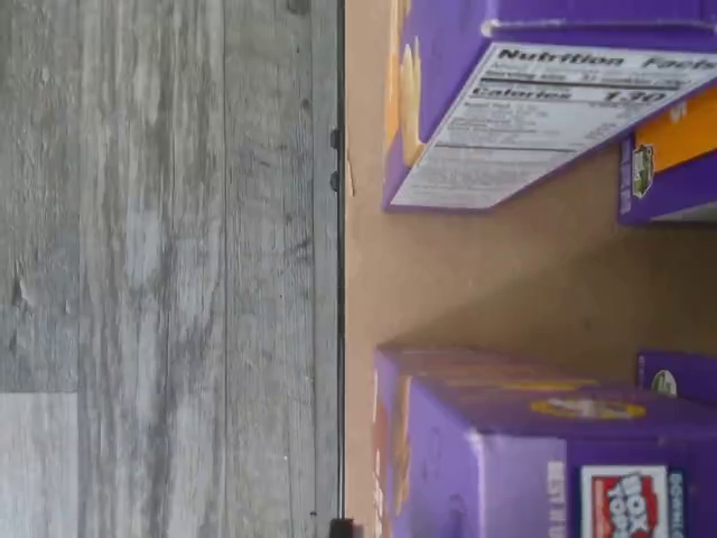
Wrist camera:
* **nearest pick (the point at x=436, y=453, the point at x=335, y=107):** point at x=436, y=453
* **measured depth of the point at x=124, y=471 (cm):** 35.6
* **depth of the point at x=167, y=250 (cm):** 36.1
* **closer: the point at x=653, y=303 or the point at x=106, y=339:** point at x=653, y=303
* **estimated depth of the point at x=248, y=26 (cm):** 36.7
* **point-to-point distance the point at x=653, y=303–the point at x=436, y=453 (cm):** 20.8
